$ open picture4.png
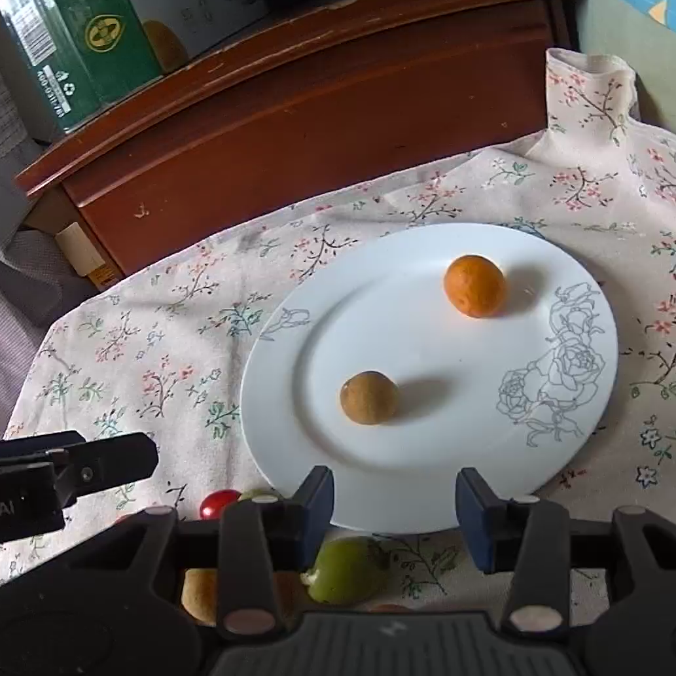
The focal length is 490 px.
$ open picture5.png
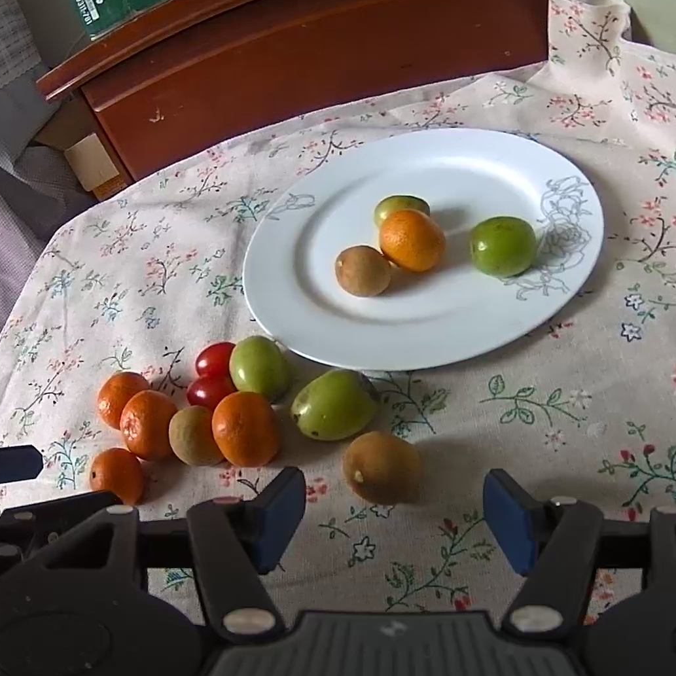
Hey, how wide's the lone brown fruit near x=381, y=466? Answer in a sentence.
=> Edge to edge, the lone brown fruit near x=381, y=466 spans 2.9 centimetres.
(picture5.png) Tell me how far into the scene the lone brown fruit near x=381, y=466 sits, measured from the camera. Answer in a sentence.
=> In camera coordinates, the lone brown fruit near x=381, y=466 has a depth of 16.7 centimetres.
